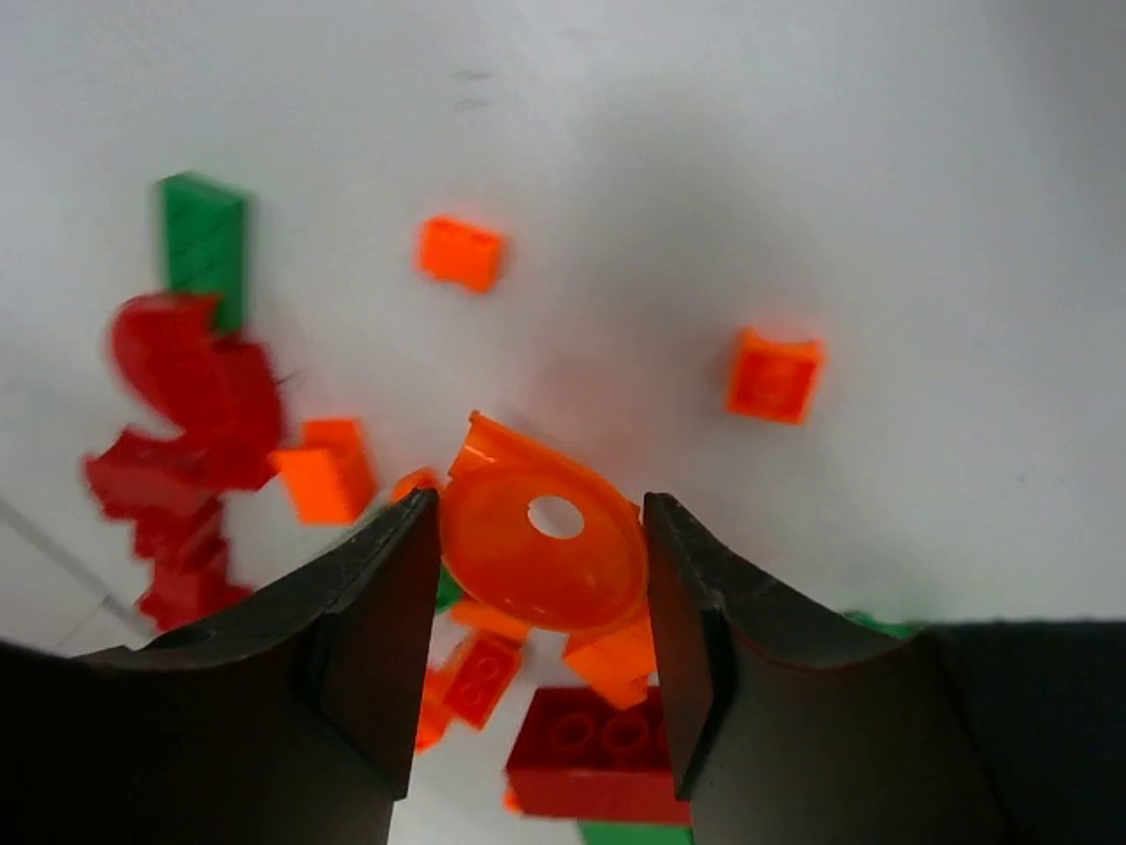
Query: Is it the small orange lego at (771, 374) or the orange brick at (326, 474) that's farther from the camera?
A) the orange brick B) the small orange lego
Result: A
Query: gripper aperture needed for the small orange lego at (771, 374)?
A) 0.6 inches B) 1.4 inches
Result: A
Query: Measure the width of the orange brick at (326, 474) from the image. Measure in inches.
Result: 0.8 inches
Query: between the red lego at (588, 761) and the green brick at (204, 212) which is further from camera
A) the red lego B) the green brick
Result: A
